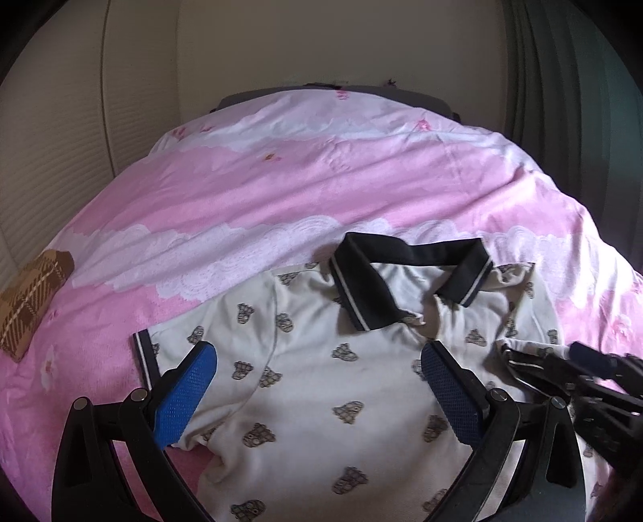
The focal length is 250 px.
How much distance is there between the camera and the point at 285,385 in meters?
0.17

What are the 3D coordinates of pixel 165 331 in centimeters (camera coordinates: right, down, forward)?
(-15.3, 5.9, 20.8)

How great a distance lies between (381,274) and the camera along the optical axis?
252mm

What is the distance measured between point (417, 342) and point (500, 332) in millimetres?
93

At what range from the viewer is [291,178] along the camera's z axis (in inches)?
15.42

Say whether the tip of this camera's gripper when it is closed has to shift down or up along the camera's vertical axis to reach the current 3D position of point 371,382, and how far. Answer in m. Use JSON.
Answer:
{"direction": "down", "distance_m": 0.051}

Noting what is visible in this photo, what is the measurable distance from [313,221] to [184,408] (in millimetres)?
256

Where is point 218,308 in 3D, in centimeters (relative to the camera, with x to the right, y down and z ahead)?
(-10.1, 3.6, 23.3)

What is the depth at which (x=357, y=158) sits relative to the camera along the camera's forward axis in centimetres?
41.2

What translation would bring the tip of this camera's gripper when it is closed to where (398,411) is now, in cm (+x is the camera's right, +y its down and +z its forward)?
(5.9, 6.8, 2.4)

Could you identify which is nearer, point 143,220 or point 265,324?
point 265,324

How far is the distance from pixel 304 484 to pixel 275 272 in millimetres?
201

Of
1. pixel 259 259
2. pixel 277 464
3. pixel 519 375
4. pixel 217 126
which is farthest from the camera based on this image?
pixel 217 126

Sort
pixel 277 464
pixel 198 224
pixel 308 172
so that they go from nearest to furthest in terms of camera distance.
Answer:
pixel 277 464 → pixel 198 224 → pixel 308 172

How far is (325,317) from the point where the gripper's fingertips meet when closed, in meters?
0.10

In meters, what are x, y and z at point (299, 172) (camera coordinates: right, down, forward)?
(-0.033, -0.172, 0.400)

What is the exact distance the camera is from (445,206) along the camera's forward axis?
0.31 meters

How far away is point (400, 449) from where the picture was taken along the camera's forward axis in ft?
0.43

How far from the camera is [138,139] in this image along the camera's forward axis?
1.21 m

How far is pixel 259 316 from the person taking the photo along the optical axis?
0.23 meters

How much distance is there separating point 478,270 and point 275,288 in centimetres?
21.9

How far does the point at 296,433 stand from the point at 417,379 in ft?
0.34

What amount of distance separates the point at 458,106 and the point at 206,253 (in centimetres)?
233.4

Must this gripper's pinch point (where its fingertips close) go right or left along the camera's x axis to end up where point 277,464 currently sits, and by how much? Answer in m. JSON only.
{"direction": "left", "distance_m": 0.026}

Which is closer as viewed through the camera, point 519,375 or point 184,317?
point 519,375

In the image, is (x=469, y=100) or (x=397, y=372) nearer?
(x=397, y=372)

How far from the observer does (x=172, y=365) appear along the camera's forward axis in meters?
0.18
